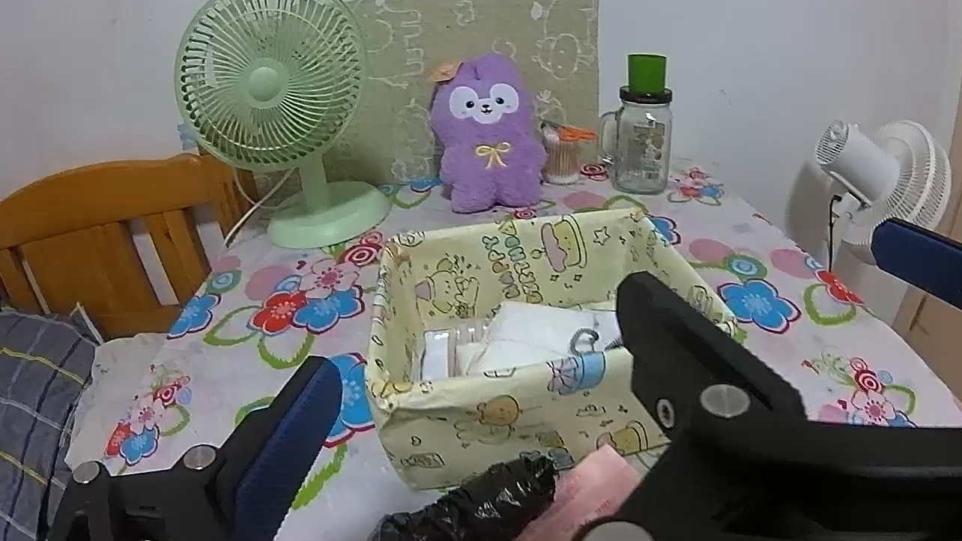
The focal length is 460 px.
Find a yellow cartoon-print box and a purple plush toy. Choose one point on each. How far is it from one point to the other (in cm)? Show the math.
Yellow cartoon-print box: pixel (442, 430), depth ≈ 21.3 cm
Purple plush toy: pixel (492, 159), depth ≈ 56.8 cm
Gap in the image plane ≈ 18.9 cm
Depth gap = 56.8 - 21.3 = 35.5 cm
Straight-line distance = √(gap in the image plane² + depth gap²) = √(18.9² + 35.5²) = 40.2 cm
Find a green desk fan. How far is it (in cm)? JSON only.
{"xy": [272, 58], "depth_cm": 38.3}
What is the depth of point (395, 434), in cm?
21.0
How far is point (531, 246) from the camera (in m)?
0.346
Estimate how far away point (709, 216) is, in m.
0.551
